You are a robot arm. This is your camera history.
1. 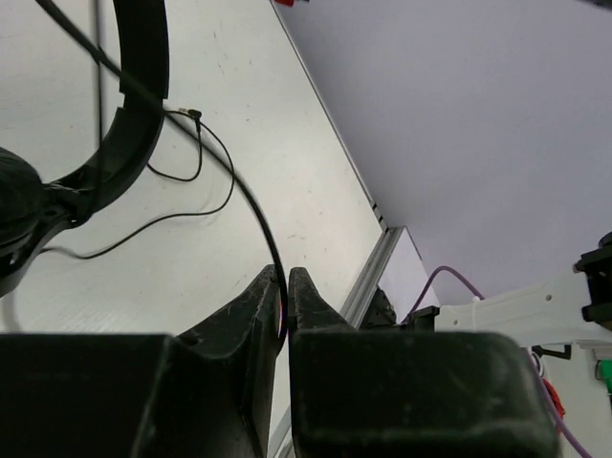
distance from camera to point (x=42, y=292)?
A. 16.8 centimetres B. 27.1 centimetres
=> B
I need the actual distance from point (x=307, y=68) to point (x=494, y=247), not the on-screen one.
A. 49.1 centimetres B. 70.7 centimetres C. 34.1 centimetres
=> A
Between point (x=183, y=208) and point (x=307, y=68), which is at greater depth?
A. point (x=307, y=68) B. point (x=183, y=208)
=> A
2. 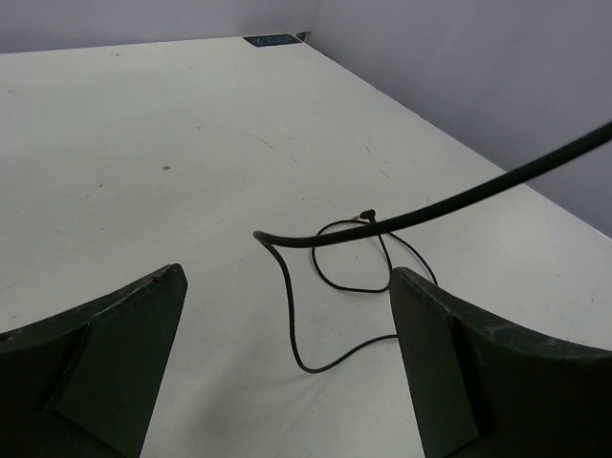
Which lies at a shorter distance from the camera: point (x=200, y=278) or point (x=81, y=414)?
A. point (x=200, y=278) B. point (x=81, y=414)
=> B
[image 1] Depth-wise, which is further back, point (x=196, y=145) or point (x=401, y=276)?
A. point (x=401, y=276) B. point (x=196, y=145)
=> A
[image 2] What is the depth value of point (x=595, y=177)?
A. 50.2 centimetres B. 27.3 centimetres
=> A
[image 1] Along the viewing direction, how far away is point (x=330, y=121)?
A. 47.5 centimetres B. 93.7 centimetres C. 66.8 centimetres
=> C
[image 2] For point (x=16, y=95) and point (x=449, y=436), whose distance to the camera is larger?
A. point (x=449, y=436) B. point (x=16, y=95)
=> B
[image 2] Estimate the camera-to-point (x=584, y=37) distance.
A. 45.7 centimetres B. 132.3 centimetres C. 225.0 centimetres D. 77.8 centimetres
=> A
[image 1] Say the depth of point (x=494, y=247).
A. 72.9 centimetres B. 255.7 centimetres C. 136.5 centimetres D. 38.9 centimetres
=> A
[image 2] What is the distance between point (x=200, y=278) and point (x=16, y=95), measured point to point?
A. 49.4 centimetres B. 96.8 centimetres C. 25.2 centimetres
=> C
